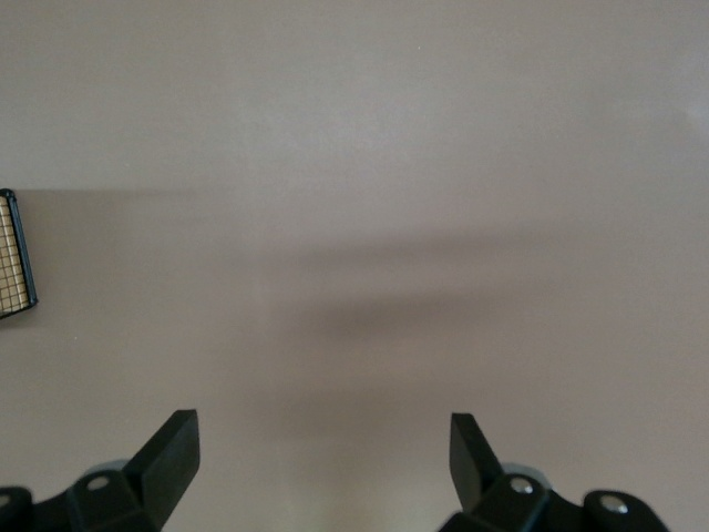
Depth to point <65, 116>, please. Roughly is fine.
535 millimeters
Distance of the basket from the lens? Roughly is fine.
559 millimeters
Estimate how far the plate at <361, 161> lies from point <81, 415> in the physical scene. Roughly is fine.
I can't find the plate in this picture.
